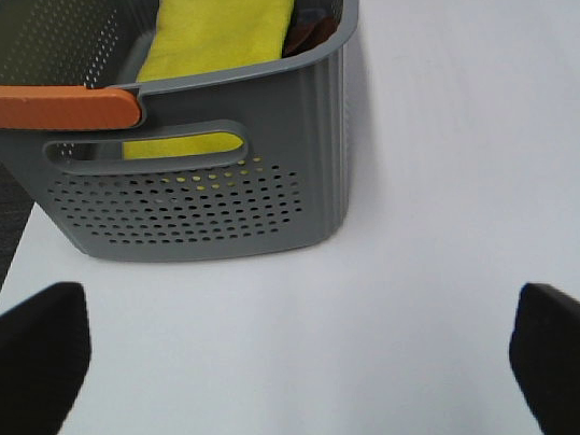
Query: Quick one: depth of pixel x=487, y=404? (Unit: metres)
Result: About 0.339 m.
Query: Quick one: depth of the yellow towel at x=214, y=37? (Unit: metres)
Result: About 0.556 m.
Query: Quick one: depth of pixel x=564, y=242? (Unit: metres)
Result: About 0.398 m.
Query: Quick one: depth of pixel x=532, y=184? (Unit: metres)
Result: About 0.432 m.
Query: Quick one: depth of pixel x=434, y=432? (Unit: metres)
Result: About 0.334 m.
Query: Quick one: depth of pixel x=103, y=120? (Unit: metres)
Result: About 0.282 m.
